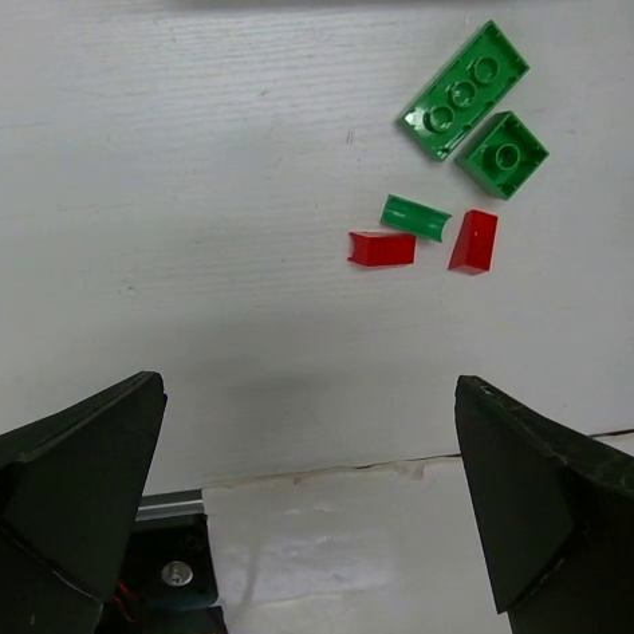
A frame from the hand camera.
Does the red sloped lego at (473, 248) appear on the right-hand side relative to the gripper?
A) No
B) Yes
B)
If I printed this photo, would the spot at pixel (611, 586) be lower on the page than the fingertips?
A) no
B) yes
B)
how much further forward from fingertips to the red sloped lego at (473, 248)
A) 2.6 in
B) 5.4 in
B)
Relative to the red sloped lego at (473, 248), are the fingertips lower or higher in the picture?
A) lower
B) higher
A)
